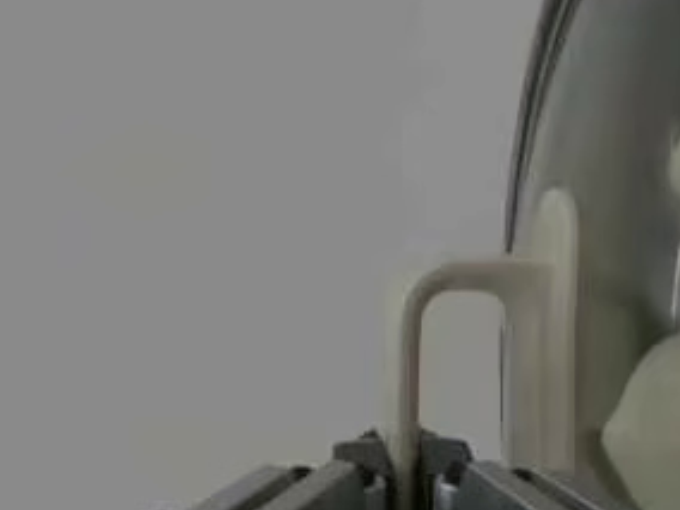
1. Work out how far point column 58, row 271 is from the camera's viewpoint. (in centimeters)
Roughly 51.8 cm.
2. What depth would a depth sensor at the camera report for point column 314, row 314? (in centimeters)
About 51.5 cm from the camera.
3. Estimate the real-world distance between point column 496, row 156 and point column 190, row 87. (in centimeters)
Best guess: 20.2 cm.
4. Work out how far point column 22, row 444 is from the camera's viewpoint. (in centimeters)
That's 51.5 cm.
